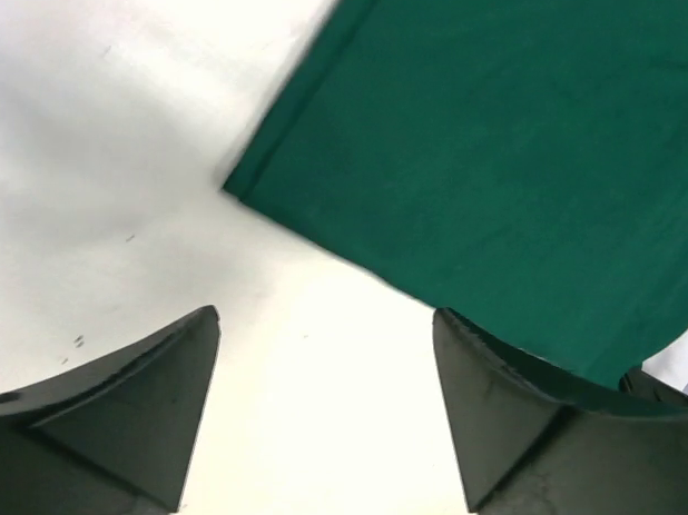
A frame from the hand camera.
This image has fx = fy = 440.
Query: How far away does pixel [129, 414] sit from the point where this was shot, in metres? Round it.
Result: 0.08
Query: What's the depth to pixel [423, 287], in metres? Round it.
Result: 0.27
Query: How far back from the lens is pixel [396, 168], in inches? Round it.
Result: 9
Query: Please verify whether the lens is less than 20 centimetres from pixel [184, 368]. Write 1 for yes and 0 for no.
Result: 1
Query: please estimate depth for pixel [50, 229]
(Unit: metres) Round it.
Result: 0.16
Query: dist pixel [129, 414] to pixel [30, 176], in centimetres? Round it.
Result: 11
